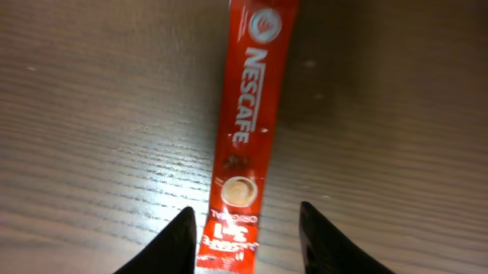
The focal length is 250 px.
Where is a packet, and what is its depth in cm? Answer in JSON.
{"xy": [261, 17], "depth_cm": 11.5}
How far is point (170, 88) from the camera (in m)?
0.132
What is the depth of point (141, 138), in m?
0.136
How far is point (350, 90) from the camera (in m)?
0.134
